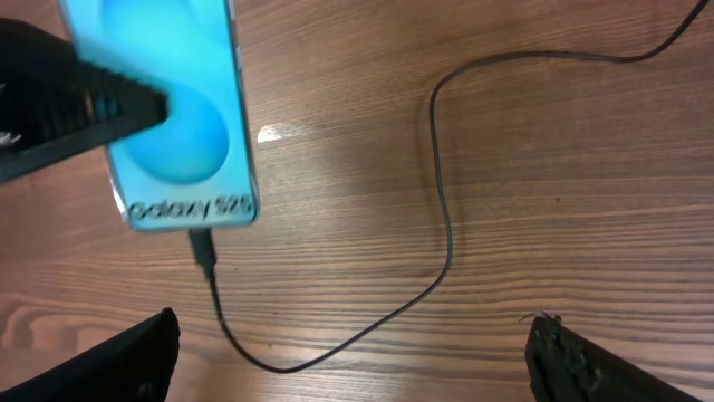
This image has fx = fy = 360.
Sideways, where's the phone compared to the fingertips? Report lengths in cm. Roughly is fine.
left: 9

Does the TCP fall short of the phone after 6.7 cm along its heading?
yep

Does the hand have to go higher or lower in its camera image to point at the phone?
up

